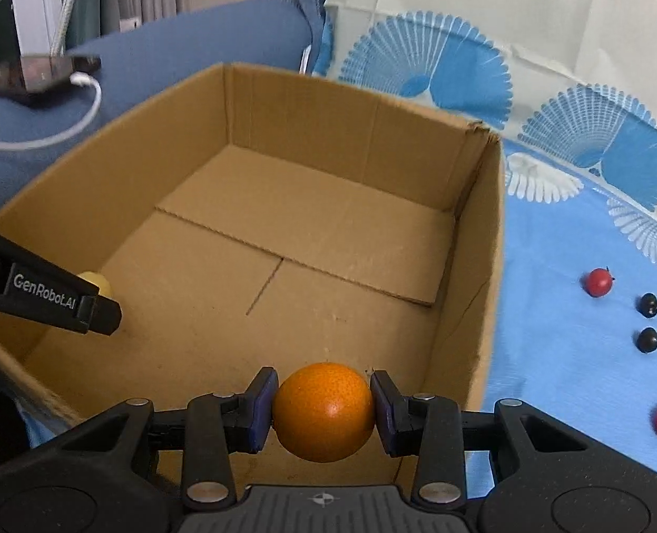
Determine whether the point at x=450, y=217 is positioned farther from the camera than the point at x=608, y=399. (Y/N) Y
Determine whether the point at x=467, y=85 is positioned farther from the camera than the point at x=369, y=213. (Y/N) Y
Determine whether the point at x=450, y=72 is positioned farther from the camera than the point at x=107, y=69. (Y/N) Y
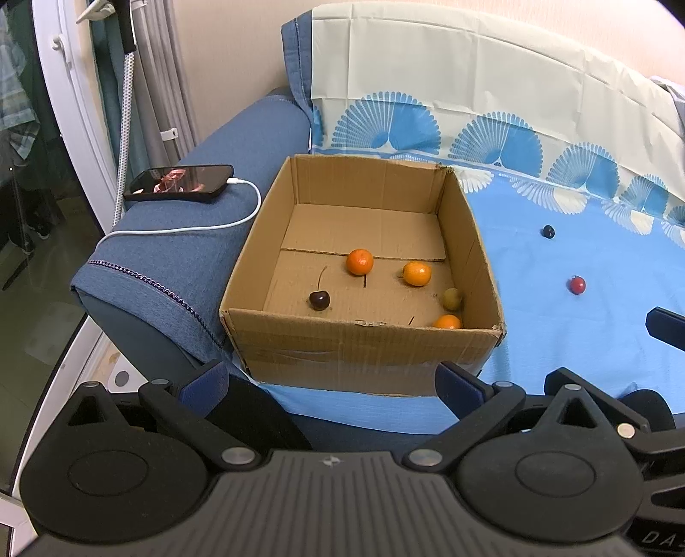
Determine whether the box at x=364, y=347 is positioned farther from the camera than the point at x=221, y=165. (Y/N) N
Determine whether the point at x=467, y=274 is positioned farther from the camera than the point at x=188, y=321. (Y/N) Y
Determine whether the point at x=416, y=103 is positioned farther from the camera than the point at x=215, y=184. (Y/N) Y
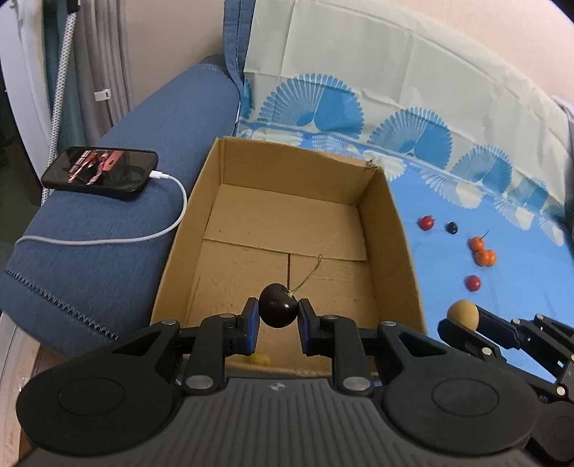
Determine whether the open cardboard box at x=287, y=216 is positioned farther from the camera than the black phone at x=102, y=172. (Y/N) Y
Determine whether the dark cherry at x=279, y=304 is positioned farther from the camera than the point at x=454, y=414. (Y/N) Y
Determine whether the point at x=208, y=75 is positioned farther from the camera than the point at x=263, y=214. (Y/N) Y
